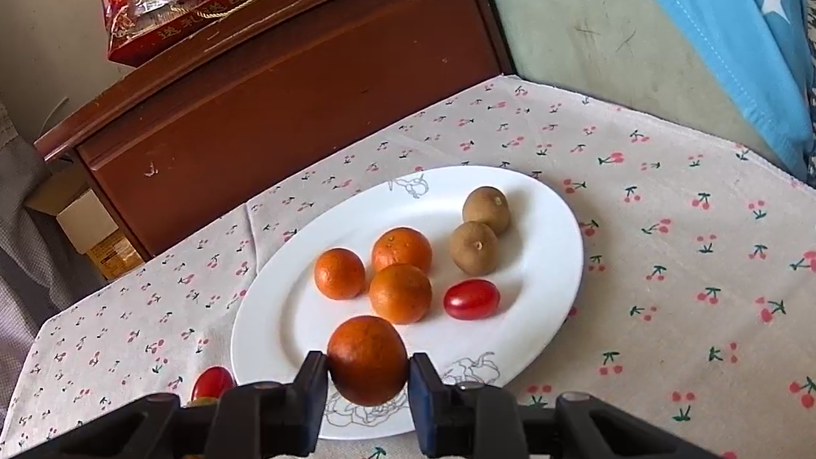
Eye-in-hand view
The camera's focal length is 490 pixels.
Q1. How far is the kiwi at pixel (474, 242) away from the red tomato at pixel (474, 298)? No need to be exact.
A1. Approximately 3 centimetres

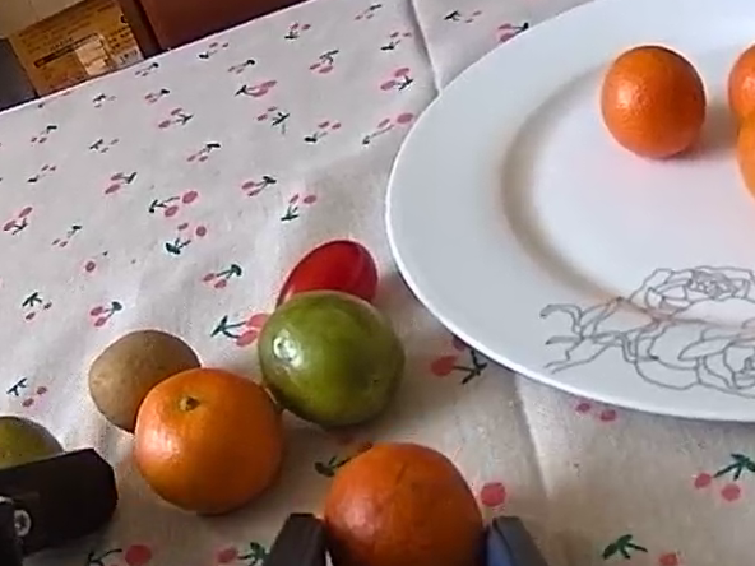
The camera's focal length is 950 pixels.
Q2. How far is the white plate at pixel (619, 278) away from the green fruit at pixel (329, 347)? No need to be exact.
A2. Approximately 7 centimetres

